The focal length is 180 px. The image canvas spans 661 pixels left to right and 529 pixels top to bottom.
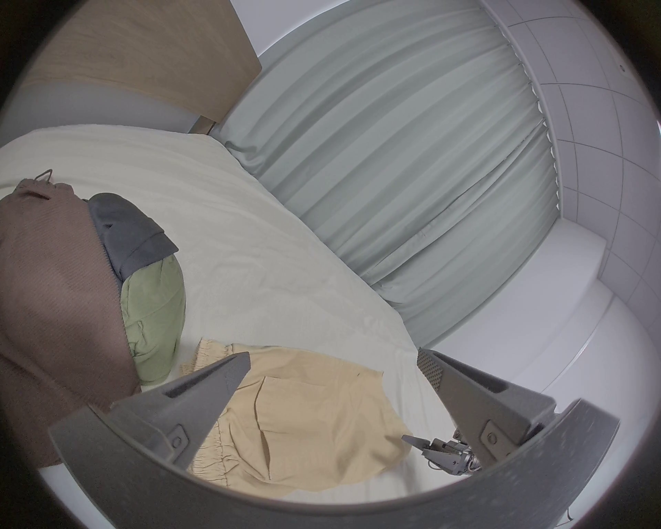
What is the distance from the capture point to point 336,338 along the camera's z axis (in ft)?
1.556

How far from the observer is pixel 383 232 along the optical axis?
3.969 feet

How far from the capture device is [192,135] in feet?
1.793

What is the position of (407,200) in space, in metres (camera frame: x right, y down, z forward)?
(0.514, -0.426, 1.094)

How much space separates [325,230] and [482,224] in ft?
4.259

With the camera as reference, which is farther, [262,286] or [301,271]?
[301,271]

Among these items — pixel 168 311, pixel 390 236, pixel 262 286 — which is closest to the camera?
pixel 168 311

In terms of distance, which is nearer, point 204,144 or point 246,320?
point 246,320

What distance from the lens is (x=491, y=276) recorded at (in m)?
1.474

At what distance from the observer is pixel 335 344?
17.68 inches

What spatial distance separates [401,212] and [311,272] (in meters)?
0.837

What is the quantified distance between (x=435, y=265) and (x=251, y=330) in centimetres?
145.5

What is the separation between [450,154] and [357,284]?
108.5cm

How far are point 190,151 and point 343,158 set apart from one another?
75.9 cm

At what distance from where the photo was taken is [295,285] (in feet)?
1.629

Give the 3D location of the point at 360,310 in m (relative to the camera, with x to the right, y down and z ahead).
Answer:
(0.138, 0.209, 0.800)

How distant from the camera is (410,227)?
120.4 centimetres

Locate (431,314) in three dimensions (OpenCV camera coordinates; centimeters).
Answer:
(102.9, 49.9, 162.5)

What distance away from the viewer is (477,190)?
102.1 cm

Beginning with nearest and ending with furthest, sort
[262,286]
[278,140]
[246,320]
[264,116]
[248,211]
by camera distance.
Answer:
1. [246,320]
2. [262,286]
3. [248,211]
4. [264,116]
5. [278,140]

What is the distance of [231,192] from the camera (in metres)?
0.546

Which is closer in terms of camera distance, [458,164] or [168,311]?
[168,311]

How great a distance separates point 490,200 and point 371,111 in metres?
1.142
